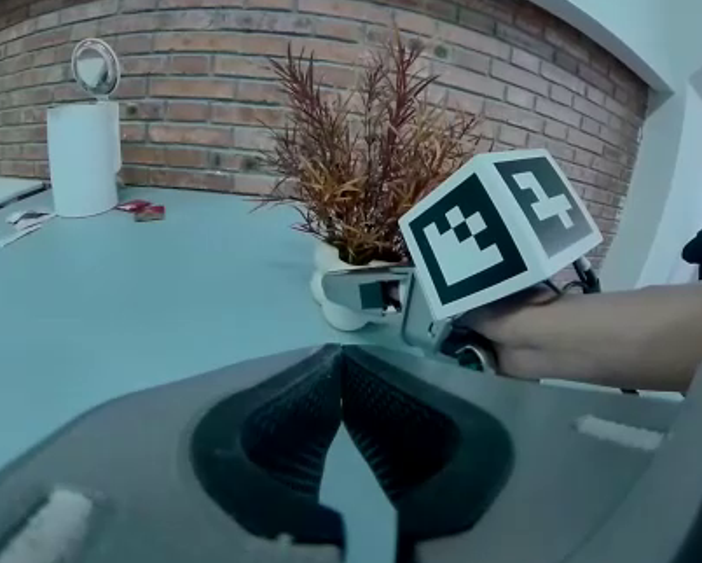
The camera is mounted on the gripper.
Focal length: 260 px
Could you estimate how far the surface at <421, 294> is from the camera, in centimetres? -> 17.2 centimetres
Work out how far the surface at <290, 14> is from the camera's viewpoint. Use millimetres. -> 395 millimetres
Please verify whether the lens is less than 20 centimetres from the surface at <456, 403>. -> yes
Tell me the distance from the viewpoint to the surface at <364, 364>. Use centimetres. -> 9.9 centimetres
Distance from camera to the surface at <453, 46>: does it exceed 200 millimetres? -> yes
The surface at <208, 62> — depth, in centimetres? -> 42.4 centimetres
